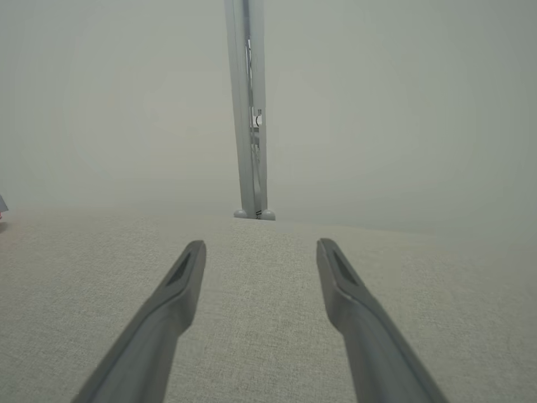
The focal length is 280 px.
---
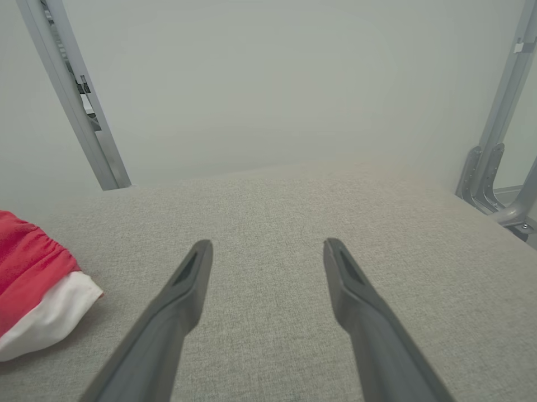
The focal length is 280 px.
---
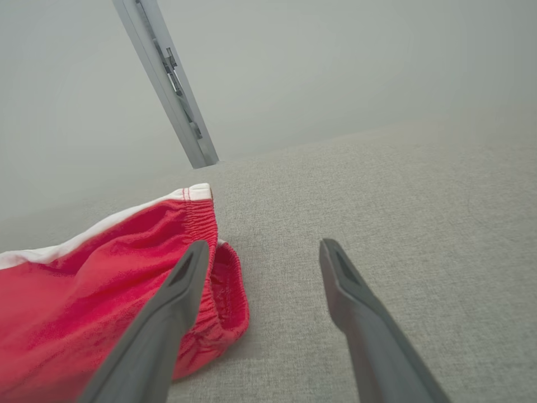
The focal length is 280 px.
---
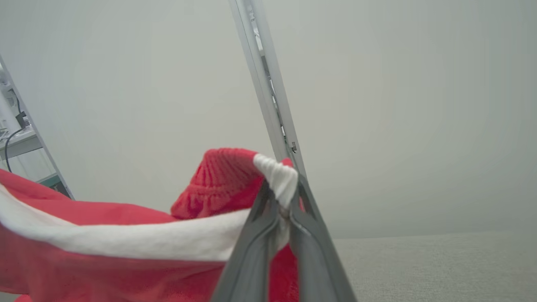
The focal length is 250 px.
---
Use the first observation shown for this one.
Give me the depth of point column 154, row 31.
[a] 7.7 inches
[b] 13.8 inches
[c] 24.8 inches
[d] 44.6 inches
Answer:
c
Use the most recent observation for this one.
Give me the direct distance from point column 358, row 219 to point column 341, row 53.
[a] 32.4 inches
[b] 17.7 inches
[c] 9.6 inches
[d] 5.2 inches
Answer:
b
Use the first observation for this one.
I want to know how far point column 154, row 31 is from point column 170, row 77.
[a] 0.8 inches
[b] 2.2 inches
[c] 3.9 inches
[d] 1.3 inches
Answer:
c
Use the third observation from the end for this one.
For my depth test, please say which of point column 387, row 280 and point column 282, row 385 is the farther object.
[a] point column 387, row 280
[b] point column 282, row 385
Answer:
a
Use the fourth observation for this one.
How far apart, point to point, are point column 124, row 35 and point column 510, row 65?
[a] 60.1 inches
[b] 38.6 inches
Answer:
b
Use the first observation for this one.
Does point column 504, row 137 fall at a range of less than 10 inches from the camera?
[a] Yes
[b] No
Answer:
b
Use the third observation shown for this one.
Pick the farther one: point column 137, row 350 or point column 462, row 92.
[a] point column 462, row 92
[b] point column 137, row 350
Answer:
a
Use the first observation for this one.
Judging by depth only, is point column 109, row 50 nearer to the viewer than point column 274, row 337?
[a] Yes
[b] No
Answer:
b
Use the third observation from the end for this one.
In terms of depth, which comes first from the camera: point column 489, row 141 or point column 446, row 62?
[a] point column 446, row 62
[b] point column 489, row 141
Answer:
a
